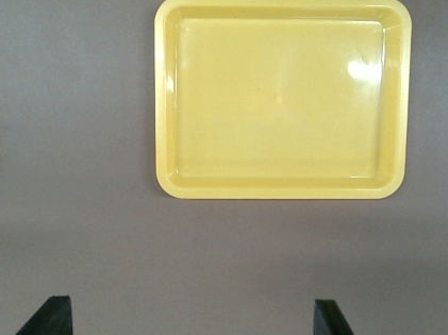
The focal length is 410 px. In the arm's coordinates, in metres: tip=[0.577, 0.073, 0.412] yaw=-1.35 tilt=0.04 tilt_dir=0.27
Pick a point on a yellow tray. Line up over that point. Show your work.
Yellow tray: at (281, 91)
Spot straight below the gripper: (214, 179)
Error right in the picture: about 0.094 m
Error up in the picture: about 0.120 m
Picture right, in the arm's axes = (cos(yaw), sin(yaw)) = (cos(-1.35), sin(-1.35)) = (0.219, -0.976)
Picture up, in the arm's axes = (-sin(yaw), cos(yaw)) = (0.976, 0.219)
Move = error right * picture right + error up * picture up = 0.094 * (0.219, -0.976) + 0.120 * (0.976, 0.219) = (0.138, -0.065) m
New position = tip + move = (0.577, 0.073) + (0.138, -0.065) = (0.715, 0.008) m
Length of the move = sqrt(0.138^2 + (-0.065)^2) = 0.153 m
Lined up before the move (within 0.02 m)? 0.153 >= 0.02, so no
